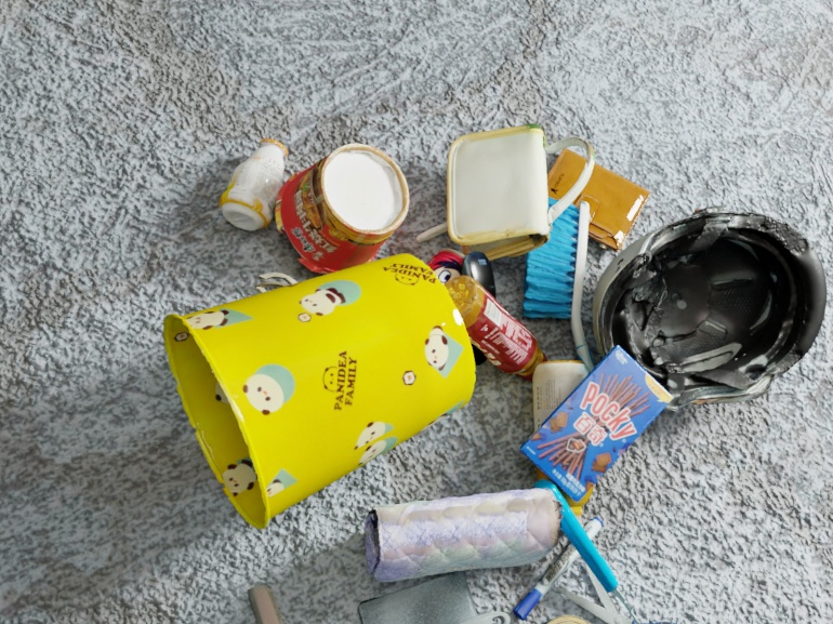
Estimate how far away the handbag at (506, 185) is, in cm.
119.1
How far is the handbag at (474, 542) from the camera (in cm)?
103.5
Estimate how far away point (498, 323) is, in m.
1.092
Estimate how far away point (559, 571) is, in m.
1.098
